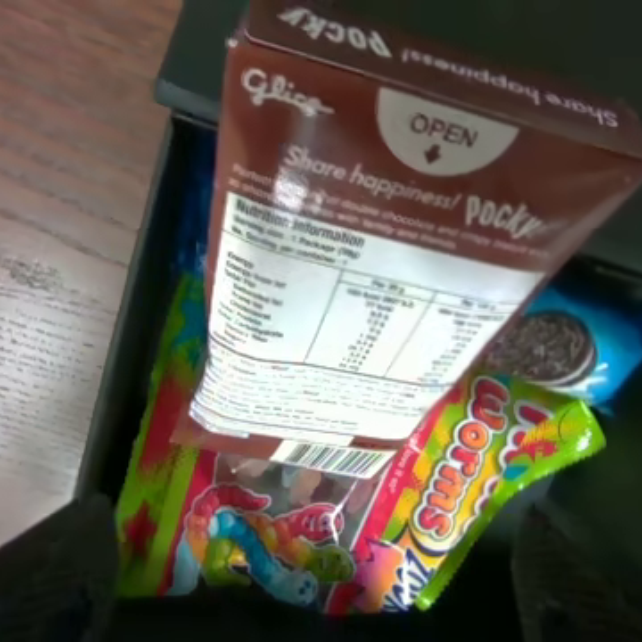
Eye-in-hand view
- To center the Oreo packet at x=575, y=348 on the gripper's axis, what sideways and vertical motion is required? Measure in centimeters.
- right 9.0 cm and down 2.2 cm
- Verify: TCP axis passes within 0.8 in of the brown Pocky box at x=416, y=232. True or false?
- false
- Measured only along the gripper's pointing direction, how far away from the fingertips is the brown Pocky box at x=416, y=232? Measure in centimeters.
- about 3.5 cm
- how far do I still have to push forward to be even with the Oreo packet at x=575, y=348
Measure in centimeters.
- about 10.1 cm
